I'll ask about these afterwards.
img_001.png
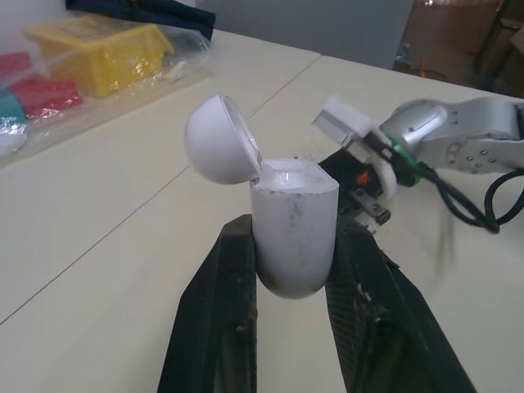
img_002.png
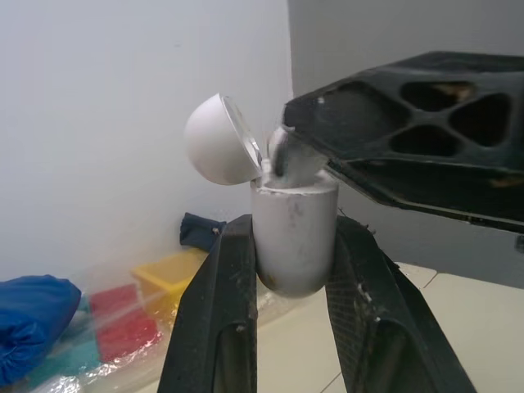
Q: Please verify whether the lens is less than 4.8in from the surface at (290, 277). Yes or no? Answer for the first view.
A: yes
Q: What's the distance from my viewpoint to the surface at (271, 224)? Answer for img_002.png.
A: about 2.9in
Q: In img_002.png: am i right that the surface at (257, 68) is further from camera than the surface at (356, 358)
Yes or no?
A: yes
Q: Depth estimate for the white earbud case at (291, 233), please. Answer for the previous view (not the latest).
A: about 2.8in
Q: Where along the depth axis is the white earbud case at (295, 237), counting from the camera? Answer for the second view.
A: about 2.8in
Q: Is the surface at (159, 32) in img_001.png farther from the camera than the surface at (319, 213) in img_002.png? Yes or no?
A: yes
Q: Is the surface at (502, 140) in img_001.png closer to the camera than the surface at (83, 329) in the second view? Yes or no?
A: yes
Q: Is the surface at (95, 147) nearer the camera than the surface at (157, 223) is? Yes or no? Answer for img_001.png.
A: no
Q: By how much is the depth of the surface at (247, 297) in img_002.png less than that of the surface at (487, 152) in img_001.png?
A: 7.7in
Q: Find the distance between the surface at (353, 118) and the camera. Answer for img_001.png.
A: about 8.6in
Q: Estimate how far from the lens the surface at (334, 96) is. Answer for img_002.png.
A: about 2.4in
